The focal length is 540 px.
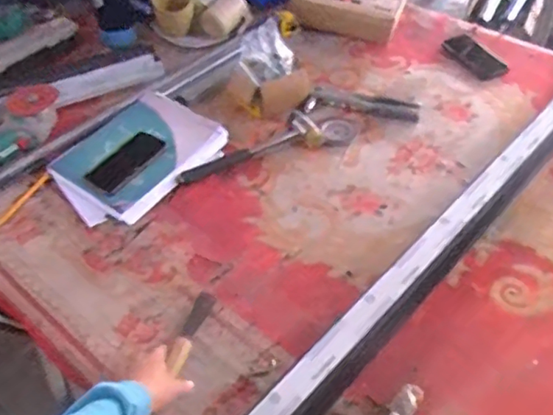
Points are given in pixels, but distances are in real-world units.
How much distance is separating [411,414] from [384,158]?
0.51 metres

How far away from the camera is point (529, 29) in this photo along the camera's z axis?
2294mm

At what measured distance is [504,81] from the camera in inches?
47.22

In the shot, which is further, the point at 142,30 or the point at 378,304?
the point at 142,30

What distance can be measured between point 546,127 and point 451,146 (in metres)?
0.17

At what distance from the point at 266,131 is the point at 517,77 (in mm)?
577

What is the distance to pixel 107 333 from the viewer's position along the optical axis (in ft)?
2.67

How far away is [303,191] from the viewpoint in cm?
101.5

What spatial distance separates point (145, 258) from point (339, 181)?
1.250 feet

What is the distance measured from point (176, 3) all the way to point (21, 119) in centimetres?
51.8

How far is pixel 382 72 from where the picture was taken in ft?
4.09

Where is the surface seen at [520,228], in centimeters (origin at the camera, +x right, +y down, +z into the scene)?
(41.4, 3.6, 92.3)

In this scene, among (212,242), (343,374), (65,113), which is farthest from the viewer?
(65,113)

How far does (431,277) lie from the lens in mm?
852

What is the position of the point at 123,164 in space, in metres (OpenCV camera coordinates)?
(-0.291, -0.081, 1.035)

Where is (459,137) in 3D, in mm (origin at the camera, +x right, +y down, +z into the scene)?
(365, -139, 1085)

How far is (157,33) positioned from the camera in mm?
1336

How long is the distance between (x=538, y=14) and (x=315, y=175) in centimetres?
175.9

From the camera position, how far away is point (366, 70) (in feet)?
4.11

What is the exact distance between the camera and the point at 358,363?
0.76 m

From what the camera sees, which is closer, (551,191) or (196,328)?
(196,328)

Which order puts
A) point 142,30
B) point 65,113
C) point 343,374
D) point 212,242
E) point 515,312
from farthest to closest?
point 142,30 > point 65,113 > point 212,242 > point 515,312 > point 343,374

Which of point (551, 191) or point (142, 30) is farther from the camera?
point (142, 30)
